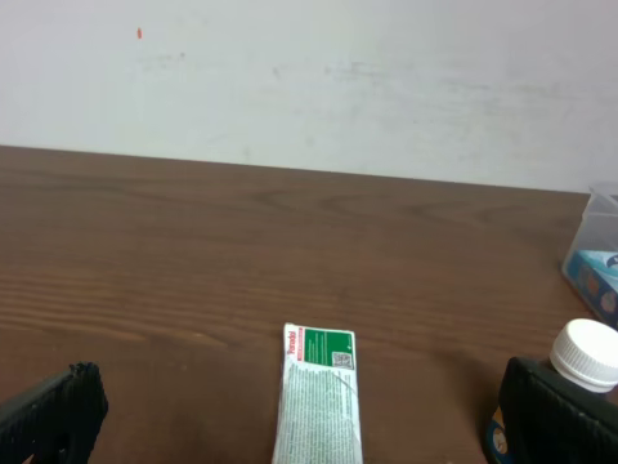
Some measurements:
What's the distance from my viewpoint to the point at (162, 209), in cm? It's roughly 48.7 centimeters from the lens.
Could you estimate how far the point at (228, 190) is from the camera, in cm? 54.5 centimeters or so.
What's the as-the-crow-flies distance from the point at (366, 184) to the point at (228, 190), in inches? They're about 7.7 inches apart.
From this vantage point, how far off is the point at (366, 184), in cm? Roughly 60.1 centimeters.
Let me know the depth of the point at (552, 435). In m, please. It's about 0.078 meters away.
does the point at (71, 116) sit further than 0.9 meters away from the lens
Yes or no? No
